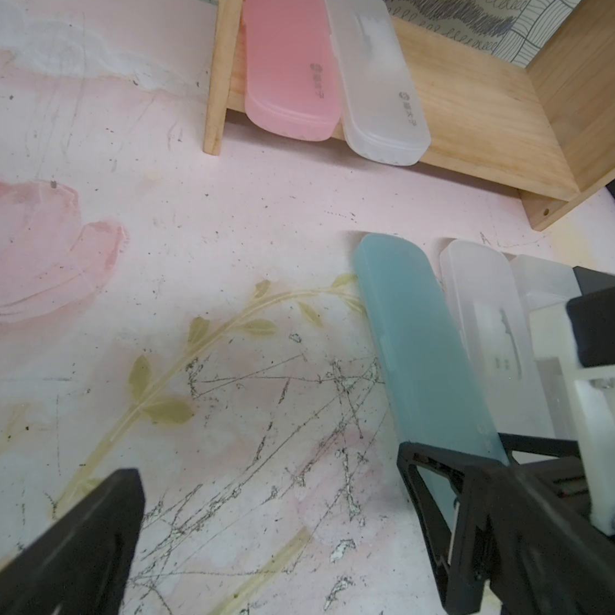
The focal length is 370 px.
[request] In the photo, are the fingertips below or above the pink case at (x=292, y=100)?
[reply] In the photo, the fingertips are below the pink case at (x=292, y=100).
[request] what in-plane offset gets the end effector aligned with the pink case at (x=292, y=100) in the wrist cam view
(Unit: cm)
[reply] 1.8 cm to the left and 7.4 cm up to line up with the pink case.
